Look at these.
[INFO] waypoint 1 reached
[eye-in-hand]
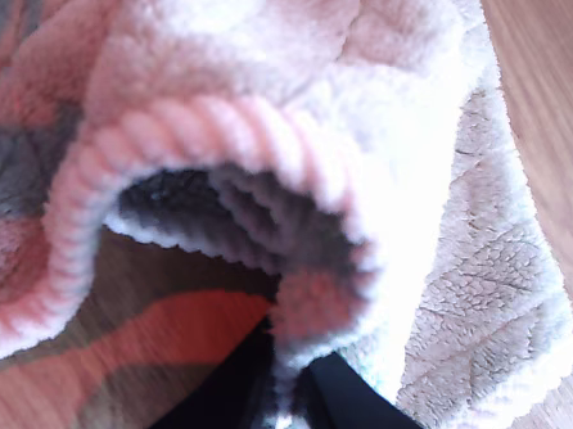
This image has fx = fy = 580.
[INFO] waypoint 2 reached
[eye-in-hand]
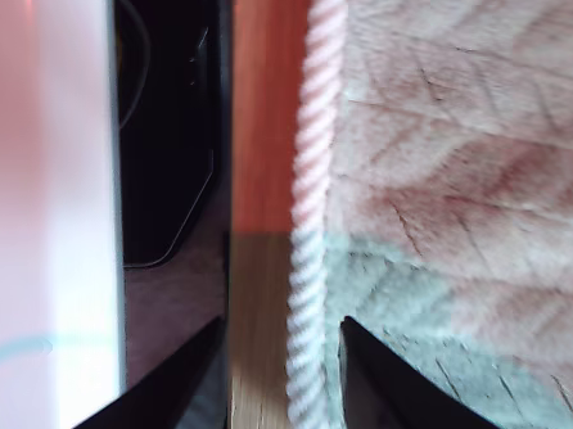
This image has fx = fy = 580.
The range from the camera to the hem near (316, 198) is 16.5cm.
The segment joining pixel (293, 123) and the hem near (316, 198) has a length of 2.2cm.
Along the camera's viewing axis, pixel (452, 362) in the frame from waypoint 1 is 16.1cm out.
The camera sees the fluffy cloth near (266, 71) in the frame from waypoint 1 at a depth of 8.9cm.
